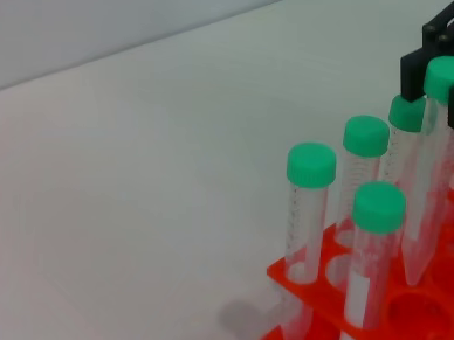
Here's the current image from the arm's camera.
1. How wide does the hand have to open to take the green cap at x=379, y=209, in m? Reply in plain English.
Around 0.020 meters, I'd say.
